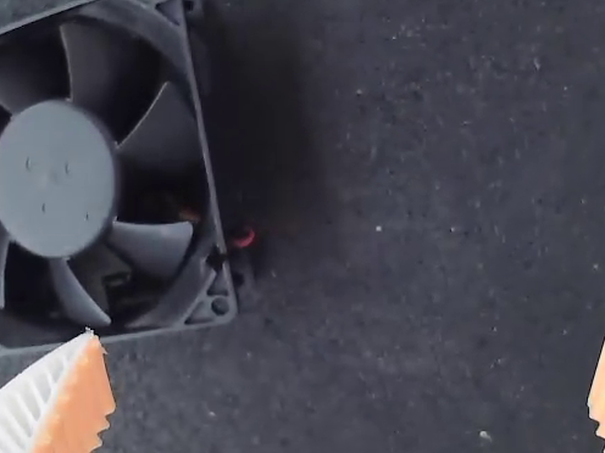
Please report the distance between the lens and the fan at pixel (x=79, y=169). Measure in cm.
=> 17.1 cm
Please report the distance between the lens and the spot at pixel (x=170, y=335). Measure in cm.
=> 21.0 cm
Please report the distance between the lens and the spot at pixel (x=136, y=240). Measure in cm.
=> 17.7 cm
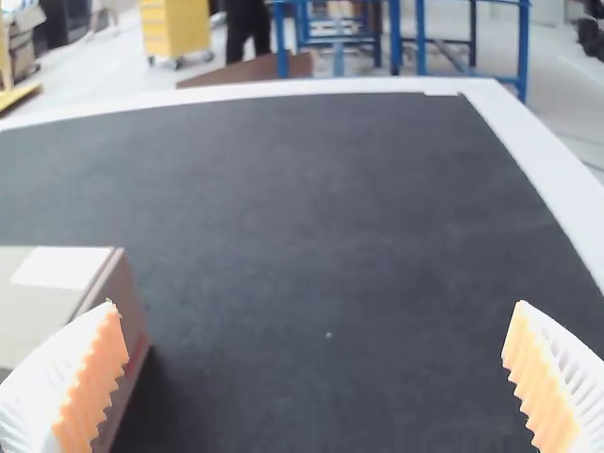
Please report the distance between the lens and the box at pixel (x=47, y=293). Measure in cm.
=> 29.2 cm
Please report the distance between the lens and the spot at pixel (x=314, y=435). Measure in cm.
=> 30.5 cm
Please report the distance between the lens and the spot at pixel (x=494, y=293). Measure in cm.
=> 41.2 cm
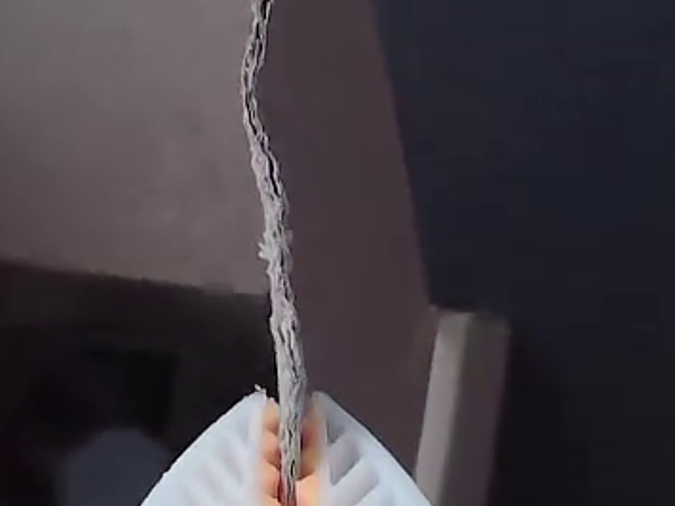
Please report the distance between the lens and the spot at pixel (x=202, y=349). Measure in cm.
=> 30.1 cm
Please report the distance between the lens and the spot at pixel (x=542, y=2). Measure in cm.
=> 30.2 cm
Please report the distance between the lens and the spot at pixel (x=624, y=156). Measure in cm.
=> 29.1 cm
